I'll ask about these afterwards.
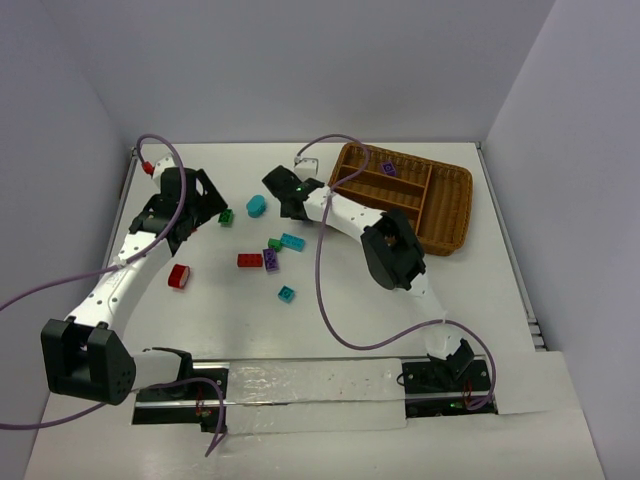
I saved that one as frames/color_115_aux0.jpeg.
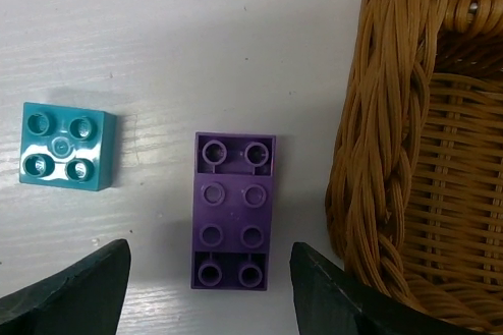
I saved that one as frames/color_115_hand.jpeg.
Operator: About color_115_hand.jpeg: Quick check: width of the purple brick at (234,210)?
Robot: 3.1 centimeters
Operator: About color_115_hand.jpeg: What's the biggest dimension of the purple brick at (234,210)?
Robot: 6.3 centimeters
